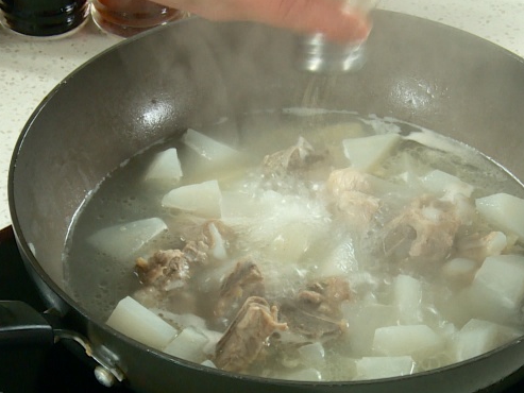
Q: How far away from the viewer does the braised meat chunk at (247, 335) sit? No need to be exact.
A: The braised meat chunk at (247, 335) appears at a camera distance of 0.64m.
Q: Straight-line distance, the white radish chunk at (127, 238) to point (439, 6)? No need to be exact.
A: From the white radish chunk at (127, 238) to point (439, 6) it is 0.30m.
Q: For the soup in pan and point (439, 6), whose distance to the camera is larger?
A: Between the soup in pan and point (439, 6), the one lying at greater depth is point (439, 6).
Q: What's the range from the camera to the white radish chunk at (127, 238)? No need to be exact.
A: As far as I can tell, the white radish chunk at (127, 238) is 0.71m from the camera.
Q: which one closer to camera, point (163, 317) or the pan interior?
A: Comparing point (163, 317) with the pan interior, the nearer to the camera is point (163, 317).
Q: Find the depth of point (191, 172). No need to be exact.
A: Point (191, 172) has a depth from the camera of 0.76m.
